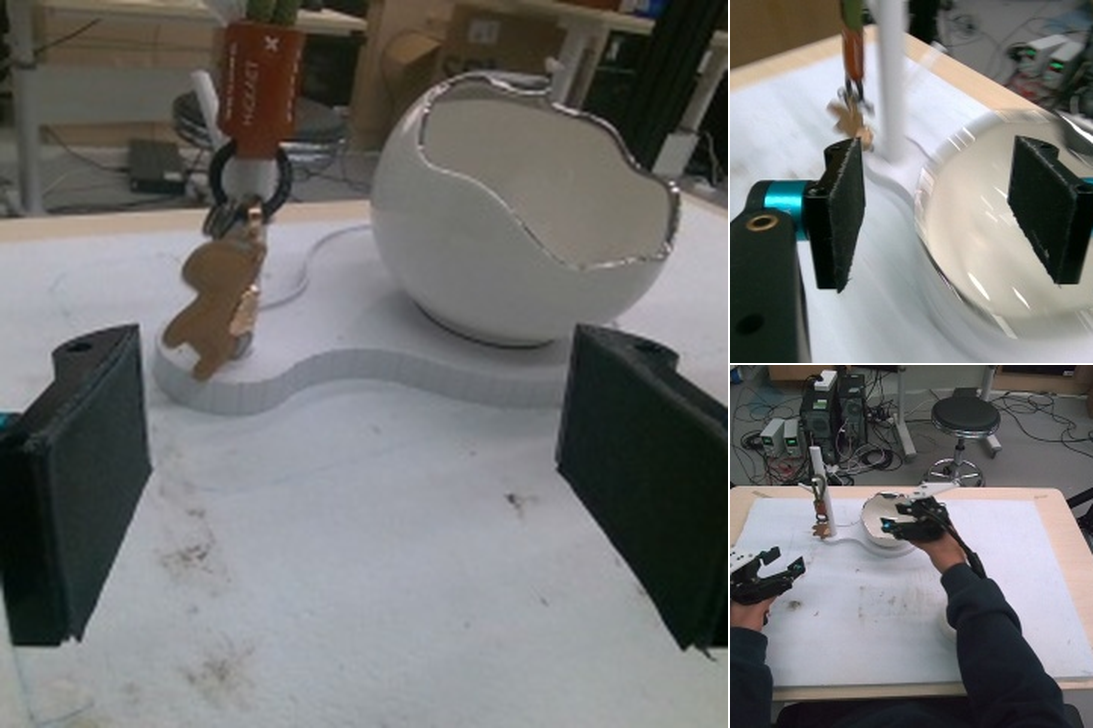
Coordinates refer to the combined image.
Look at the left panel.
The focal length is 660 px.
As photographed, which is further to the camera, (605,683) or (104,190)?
(104,190)

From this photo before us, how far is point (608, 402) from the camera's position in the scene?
9.9cm

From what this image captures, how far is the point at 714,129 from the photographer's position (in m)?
3.633

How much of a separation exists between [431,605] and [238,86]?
0.573 ft

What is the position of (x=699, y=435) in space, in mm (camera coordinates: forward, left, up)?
(79, -38, -8)

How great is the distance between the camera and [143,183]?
2062 millimetres

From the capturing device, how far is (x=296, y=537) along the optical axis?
0.211 metres

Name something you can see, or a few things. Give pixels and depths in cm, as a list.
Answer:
- keychain (223,314): 24.0 cm
- orange strap (256,80): 20.9 cm

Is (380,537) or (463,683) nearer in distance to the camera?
(463,683)

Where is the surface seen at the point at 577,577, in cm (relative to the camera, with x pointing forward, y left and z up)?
(22.5, -7.0, -7.1)

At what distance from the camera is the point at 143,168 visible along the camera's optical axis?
2.096m

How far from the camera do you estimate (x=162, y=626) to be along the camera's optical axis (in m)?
0.174

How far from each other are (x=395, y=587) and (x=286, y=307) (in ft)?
0.496

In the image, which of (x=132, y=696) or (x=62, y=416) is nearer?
(x=62, y=416)

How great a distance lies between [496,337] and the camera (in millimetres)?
306

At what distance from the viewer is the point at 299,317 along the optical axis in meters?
0.306

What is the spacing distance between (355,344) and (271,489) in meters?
0.091

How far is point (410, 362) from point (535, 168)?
13.5 centimetres
